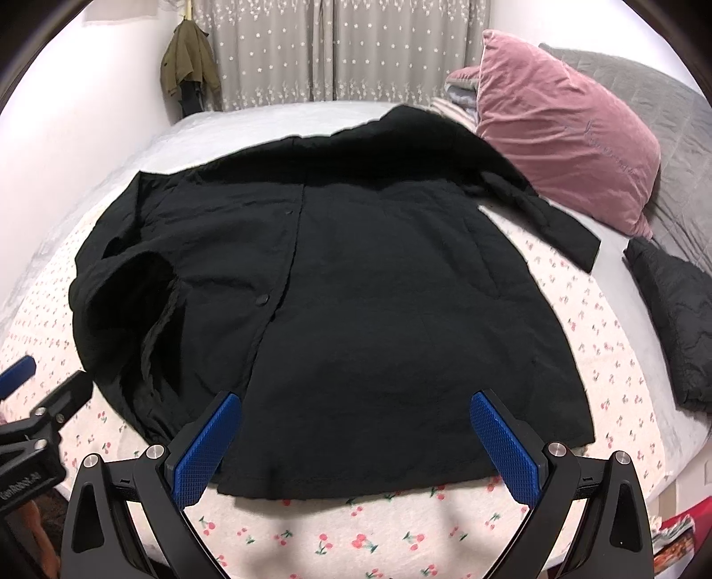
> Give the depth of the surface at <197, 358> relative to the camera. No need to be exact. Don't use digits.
twenty centimetres
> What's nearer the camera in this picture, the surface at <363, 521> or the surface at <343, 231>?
the surface at <363, 521>
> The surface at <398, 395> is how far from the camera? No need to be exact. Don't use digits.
nineteen centimetres
